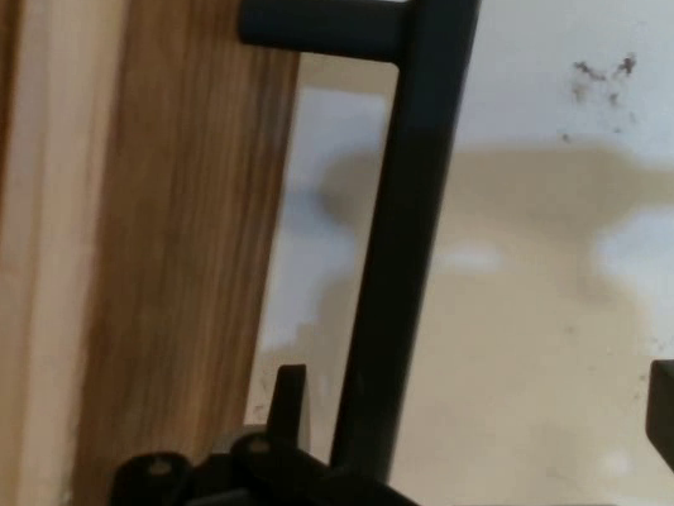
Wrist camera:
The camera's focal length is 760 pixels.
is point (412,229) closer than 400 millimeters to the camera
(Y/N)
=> Y
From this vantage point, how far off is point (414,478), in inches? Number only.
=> 10.0
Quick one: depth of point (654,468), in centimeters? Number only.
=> 23.4
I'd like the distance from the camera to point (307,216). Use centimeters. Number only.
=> 25.7
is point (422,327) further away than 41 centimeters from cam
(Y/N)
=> N
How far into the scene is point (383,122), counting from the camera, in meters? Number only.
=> 0.250
